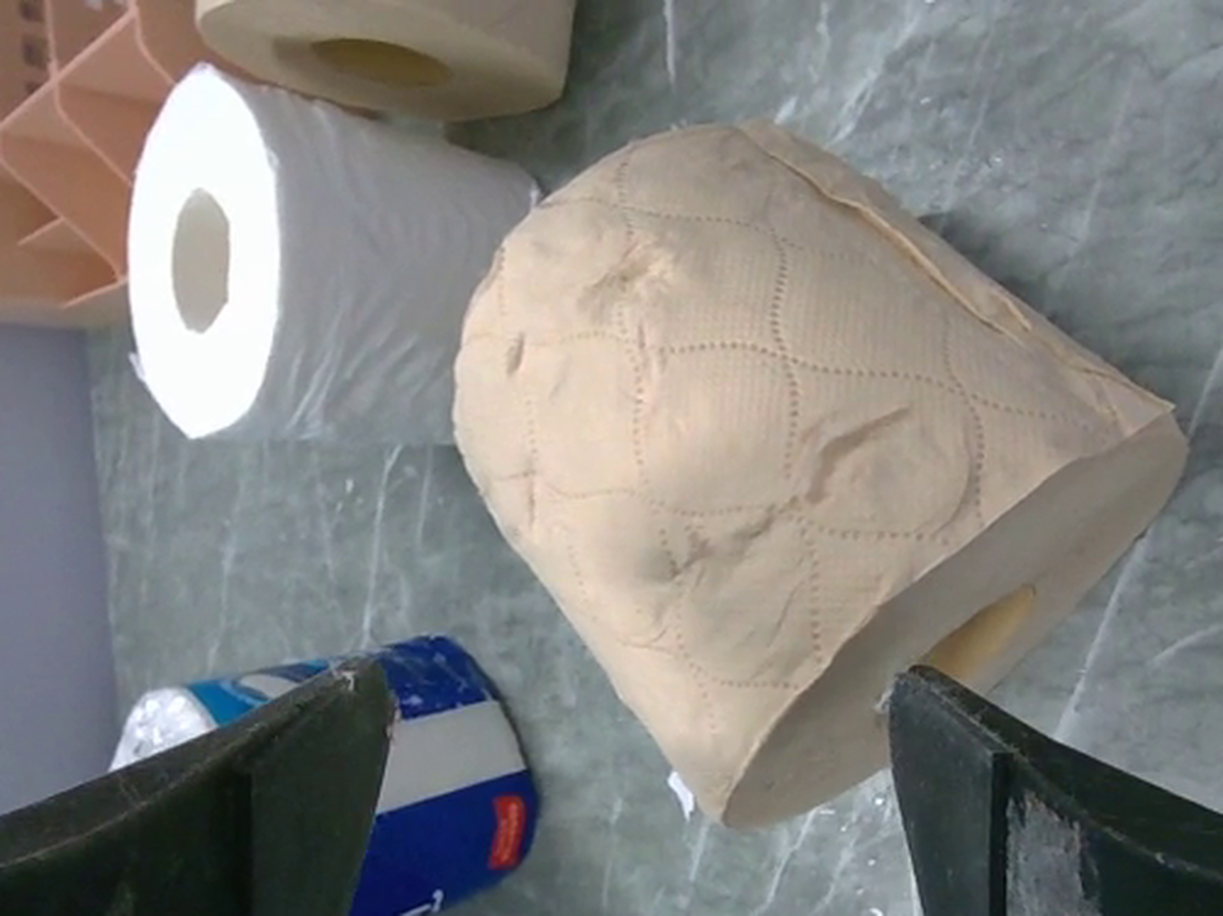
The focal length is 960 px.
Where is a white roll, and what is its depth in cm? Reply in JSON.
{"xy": [313, 242], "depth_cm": 25.5}
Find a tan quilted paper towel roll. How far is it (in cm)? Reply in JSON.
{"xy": [790, 456], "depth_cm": 15.1}
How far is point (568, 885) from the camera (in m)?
0.352
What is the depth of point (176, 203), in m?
0.288
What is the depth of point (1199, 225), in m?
0.199
